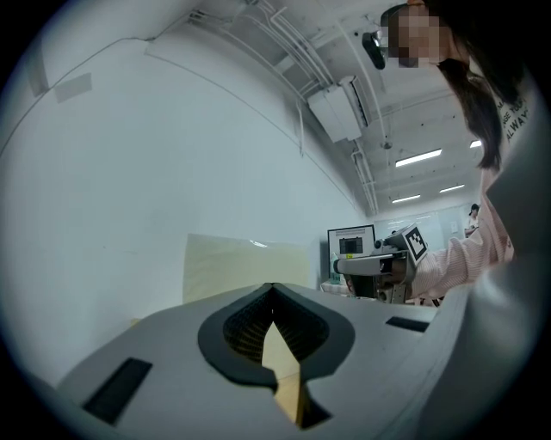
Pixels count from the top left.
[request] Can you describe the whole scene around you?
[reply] My dark, ribbed gripper jaws are in the foreground, with a pale yellowish sheet against the white wall behind them. To the right, a long-haired person holds a grey device with a square marker, near a monitor. Pipes and lit strip lights run along the ceiling, and another person is visible in the background.
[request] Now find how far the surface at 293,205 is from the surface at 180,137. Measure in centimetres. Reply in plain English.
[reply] About 86.5 cm.
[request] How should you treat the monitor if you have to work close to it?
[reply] I should keep my gripper clear of the screen and avoid pressing on it, since it could scratch or crack.
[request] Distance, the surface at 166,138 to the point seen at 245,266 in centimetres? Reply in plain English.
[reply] Just about 65.0 cm.
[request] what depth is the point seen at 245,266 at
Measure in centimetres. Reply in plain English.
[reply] It's roughly 20.9 cm from the lens.
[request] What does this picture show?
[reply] It's a fisheye view past a gripper's dark jaws in a white-walled room, with a person on the right holding a device that has a black-and-white square marker on it.
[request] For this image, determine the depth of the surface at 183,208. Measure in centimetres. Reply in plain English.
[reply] 46.5 cm from the camera.
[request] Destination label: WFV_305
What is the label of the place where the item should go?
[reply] The item should go to WFV_305.
